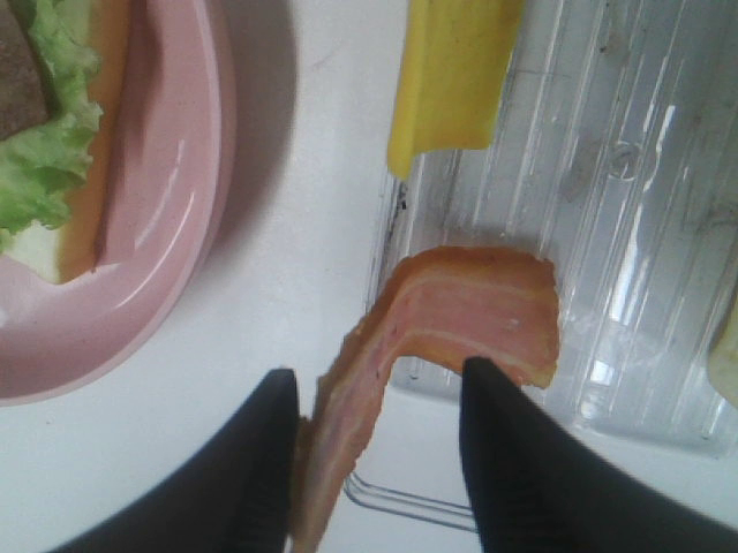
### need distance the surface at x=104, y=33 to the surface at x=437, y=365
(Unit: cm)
14.7

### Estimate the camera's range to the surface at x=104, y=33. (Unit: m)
0.163

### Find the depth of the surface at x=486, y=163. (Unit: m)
0.181

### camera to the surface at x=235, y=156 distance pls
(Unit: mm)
193

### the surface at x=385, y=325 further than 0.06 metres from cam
Yep

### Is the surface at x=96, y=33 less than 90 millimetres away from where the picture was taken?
Nope

